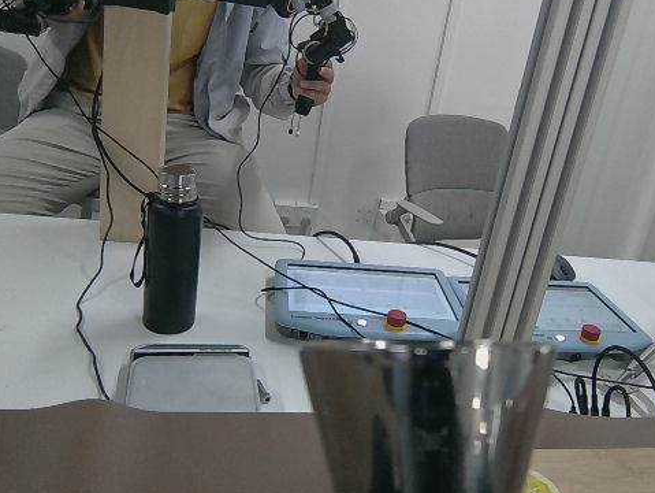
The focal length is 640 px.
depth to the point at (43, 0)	1260 mm
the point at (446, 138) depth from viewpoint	2087 mm
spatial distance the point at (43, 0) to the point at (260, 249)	652 mm
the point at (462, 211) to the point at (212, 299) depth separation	1154 mm
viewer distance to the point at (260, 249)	1190 mm
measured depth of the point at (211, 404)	706 mm
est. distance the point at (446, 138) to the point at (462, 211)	256 mm
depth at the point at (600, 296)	1126 mm
